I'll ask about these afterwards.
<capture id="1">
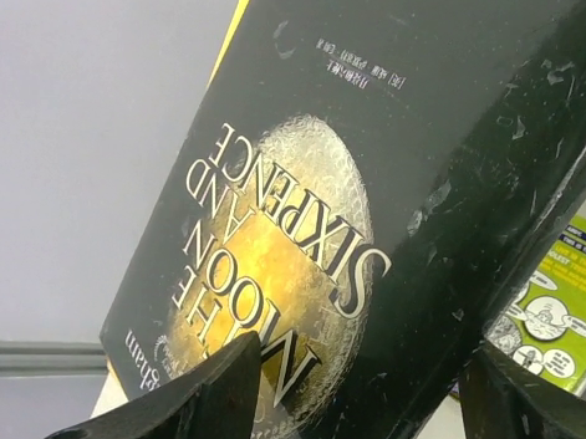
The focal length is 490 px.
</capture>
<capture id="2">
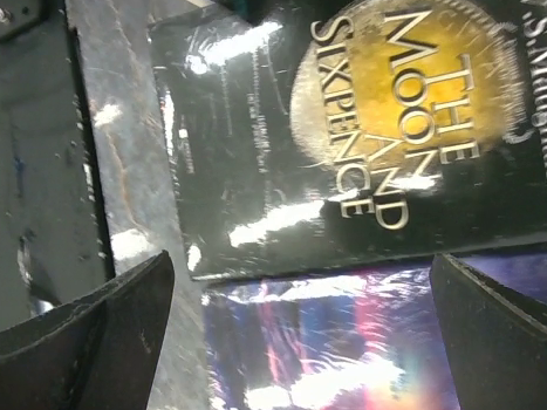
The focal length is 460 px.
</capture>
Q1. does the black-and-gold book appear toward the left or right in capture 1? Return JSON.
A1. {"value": "right"}

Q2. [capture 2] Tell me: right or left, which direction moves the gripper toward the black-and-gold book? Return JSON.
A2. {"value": "right"}

